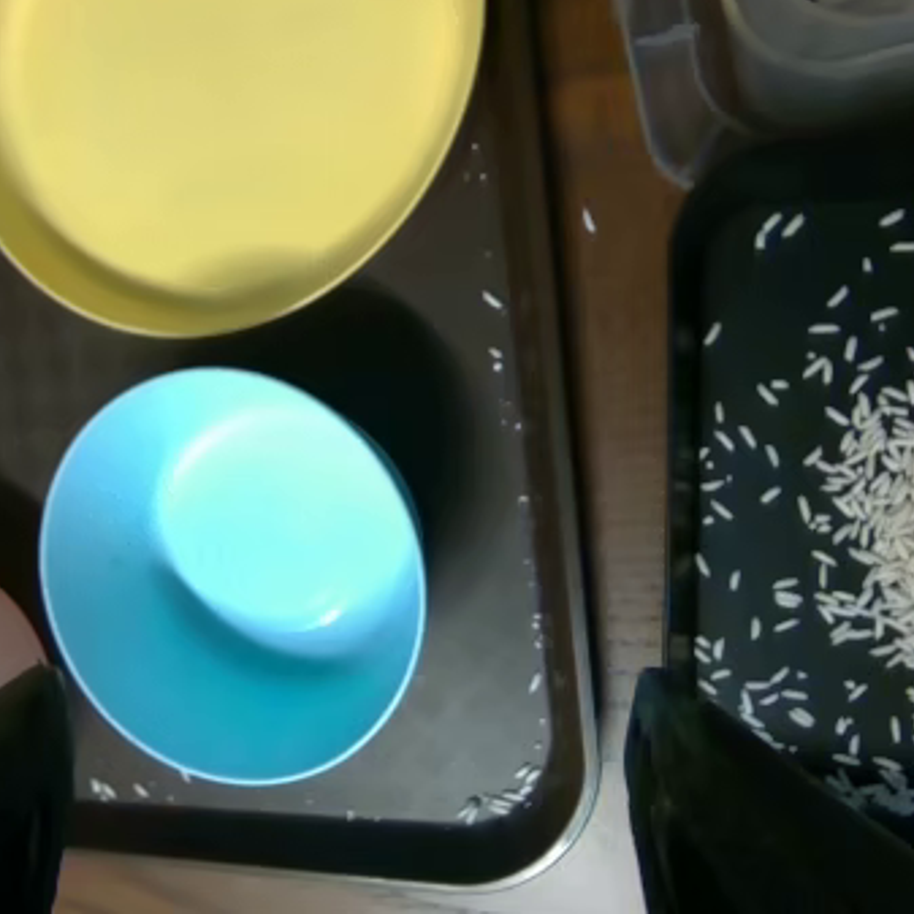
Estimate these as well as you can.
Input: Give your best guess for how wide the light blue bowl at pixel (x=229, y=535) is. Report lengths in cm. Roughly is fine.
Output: That'd be about 12 cm.
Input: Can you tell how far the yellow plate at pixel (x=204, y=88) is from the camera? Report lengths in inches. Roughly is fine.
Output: Its depth is about 11 in.
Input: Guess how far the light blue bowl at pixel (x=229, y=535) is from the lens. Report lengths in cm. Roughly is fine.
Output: Approximately 29 cm.
